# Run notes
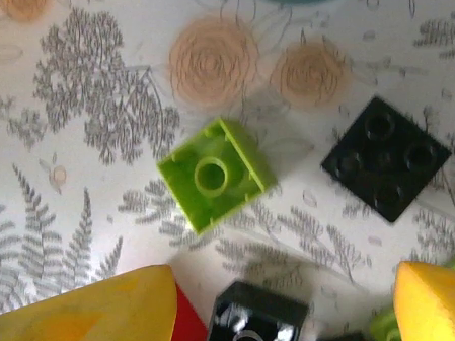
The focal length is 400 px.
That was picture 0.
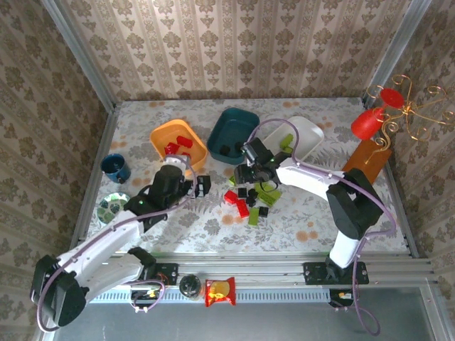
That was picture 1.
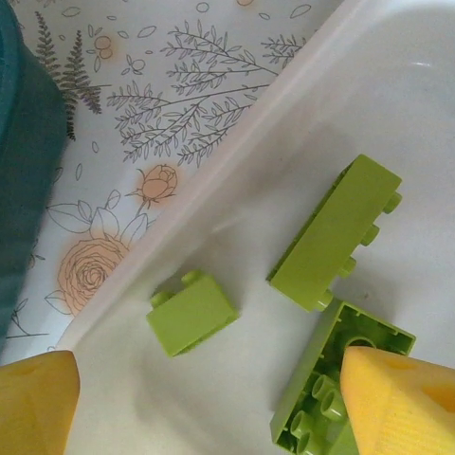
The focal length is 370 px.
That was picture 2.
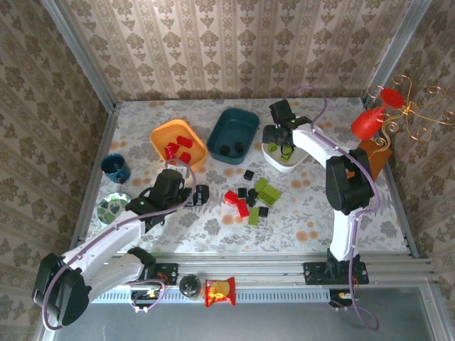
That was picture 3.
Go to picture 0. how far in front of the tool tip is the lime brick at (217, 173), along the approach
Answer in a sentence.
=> Looking down the gripper's axis, the fingertips are behind the lime brick at (217, 173) by 2.3 in.
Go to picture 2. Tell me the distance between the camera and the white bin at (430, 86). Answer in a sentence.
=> Looking through the camera, the white bin at (430, 86) is about 6.8 in away.
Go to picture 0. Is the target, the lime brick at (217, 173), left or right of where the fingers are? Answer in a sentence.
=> With the gripper as reference, the lime brick at (217, 173) sits to the left.
